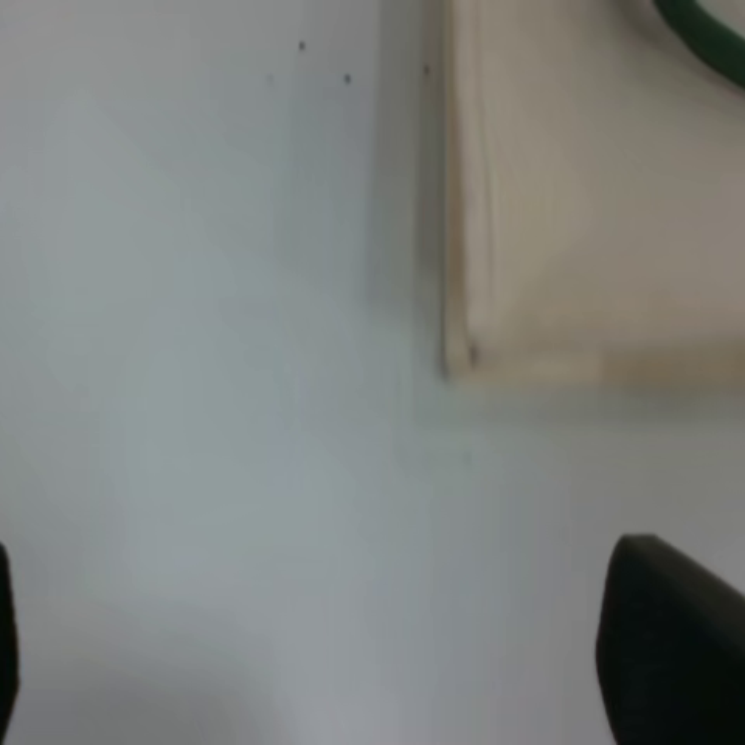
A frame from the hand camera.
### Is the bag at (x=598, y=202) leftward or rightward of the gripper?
Right.

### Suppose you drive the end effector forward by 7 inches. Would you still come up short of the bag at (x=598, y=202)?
Yes.

